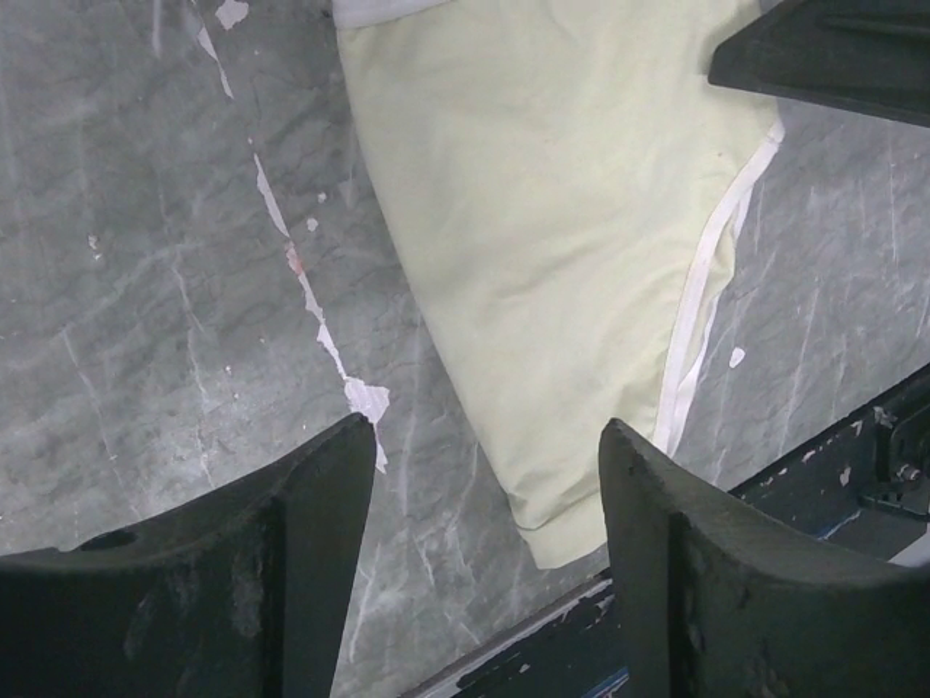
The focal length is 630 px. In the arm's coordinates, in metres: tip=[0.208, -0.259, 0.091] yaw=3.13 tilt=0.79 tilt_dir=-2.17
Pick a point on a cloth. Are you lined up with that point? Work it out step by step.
Cloth: at (564, 159)
Where the gripper would land if lowered straight down: (380, 350)
Offset right in the picture ≈ 0.064 m
Offset up in the picture ≈ 0.065 m
Picture right, in the arm's axes = (cos(yaw), sin(yaw)) = (cos(3.13), sin(3.13)) = (-1.000, 0.012)
Picture up, in the arm's axes = (-sin(yaw), cos(yaw)) = (-0.012, -1.000)
Move = offset right × picture right + offset up × picture up = 0.064 × (-1.000, 0.012) + 0.065 × (-0.012, -1.000) = (-0.065, -0.064) m
New position = tip + move = (0.208, -0.259) + (-0.065, -0.064) = (0.143, -0.323) m
Distance to move = √((-0.065)² + (-0.064)²) = 0.091 m
Lined up (within 0.02 m)? 0.091 ≥ 0.02, so no
